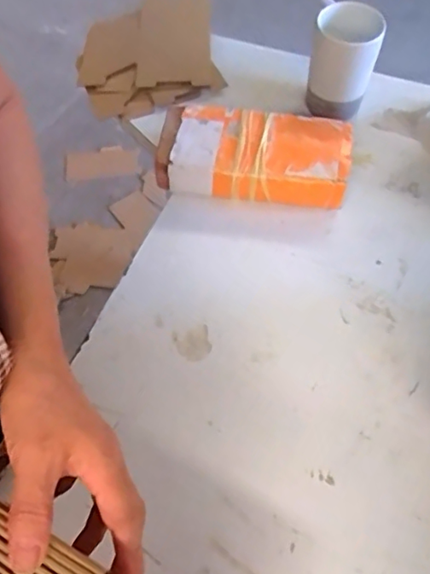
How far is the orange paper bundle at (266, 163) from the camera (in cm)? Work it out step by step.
Endpoints: (158, 144), (351, 165)
Physical size ≈ 24.4 cm
Size in the image = √((351 - 158)² + (165 - 144)²) = 194 px
Focal length ≈ 550 px
Depth = focal length · physical size / size in the image = 550 · 24.4 / 194 = 69.2 cm
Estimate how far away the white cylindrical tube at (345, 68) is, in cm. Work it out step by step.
Endpoints: (353, 0), (333, 119)
Physical size ≈ 15.6 cm
Size in the image = √((353 - 333)² + (119 - 0)²) = 121 px
Depth = focal length · physical size / size in the image = 550 · 15.6 / 121 = 70.9 cm
